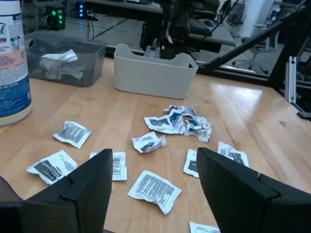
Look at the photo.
Query: 80 mm: is the scattered packets at pixel (151, 188) wider than that?
[A] Yes [B] No
Result: B
